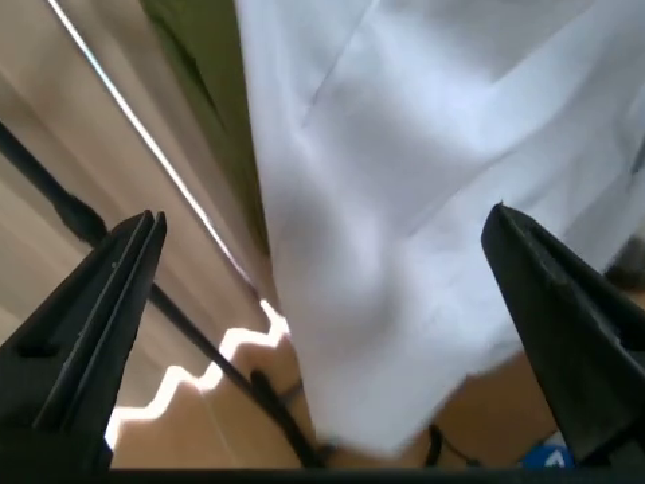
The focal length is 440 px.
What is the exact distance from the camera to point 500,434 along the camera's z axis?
3.004 ft

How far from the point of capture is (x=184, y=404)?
3.864 ft

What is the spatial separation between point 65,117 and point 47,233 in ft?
0.68

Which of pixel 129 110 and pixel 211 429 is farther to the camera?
pixel 211 429

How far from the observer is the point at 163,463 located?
1099mm

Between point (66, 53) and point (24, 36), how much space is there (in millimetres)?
49

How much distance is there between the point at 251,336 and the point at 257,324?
37 millimetres

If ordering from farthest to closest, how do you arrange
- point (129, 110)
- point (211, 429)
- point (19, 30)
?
point (211, 429) > point (129, 110) > point (19, 30)

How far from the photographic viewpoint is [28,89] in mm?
554

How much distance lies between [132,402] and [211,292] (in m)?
0.43

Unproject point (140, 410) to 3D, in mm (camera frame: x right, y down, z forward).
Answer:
(-500, 464, 1155)

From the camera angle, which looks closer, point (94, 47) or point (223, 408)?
point (94, 47)

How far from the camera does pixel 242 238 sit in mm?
923

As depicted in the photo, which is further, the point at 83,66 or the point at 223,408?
the point at 223,408

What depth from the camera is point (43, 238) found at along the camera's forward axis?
2.263 feet

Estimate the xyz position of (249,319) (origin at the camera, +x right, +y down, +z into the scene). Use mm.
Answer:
(-194, 203, 1133)

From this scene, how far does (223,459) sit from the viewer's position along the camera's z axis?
1.08m

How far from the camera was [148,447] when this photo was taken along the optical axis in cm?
112.9

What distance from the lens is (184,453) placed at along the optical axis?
1.10 metres

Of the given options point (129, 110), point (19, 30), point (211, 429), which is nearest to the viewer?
point (19, 30)

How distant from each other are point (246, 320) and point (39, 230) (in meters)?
0.57

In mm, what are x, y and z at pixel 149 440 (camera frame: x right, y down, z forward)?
(-468, 538, 1140)

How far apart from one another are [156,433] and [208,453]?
170mm
